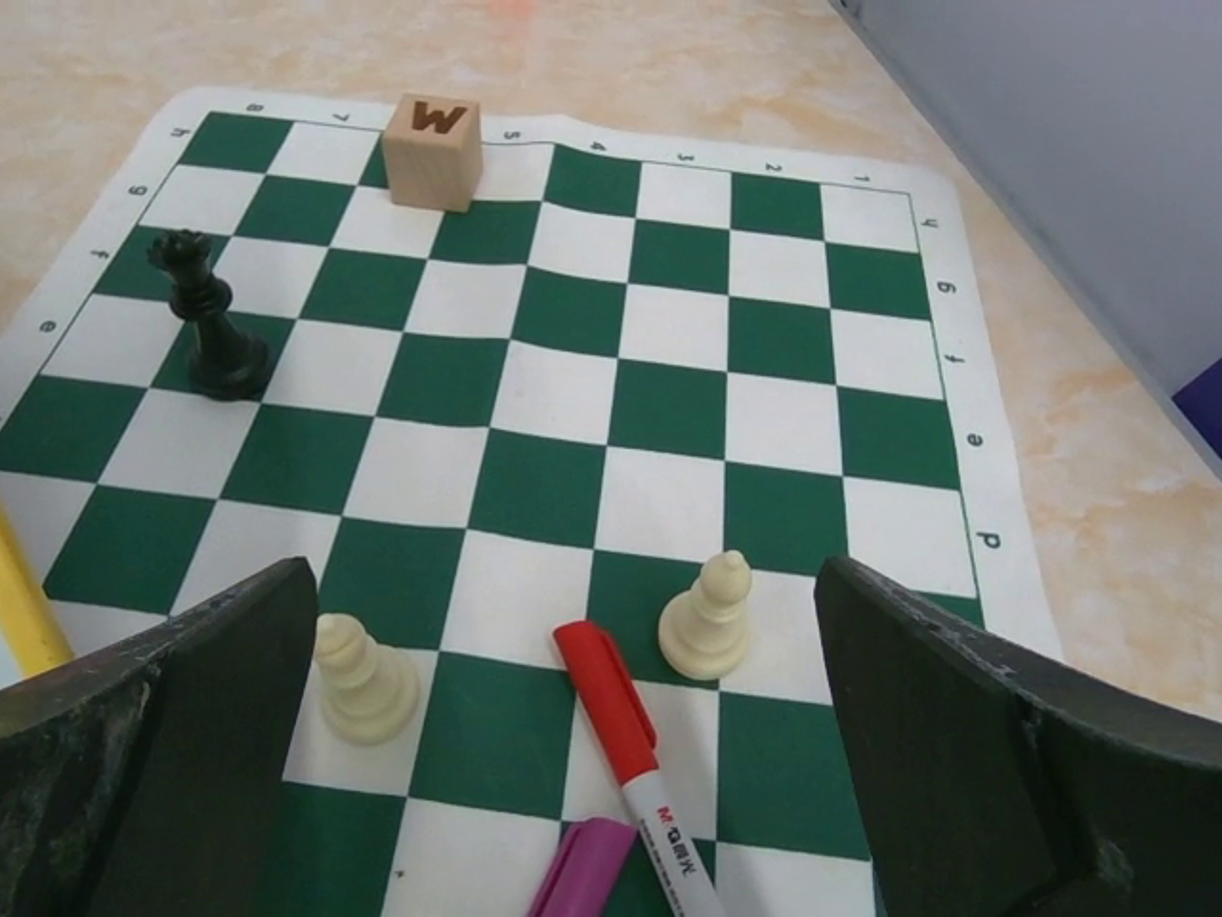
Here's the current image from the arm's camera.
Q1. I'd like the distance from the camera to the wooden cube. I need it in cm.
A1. 30.0 cm.

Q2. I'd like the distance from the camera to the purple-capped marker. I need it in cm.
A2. 18.1 cm.

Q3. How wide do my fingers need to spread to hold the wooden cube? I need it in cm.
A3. 3.7 cm.

